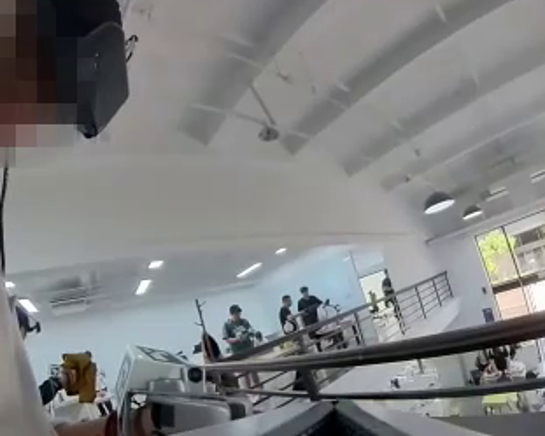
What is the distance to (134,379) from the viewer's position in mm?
219

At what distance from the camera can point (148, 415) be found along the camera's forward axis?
19.2 centimetres

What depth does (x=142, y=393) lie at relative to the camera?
8.34 inches

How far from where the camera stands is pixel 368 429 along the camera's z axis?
6.5 cm

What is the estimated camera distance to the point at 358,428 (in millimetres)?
69
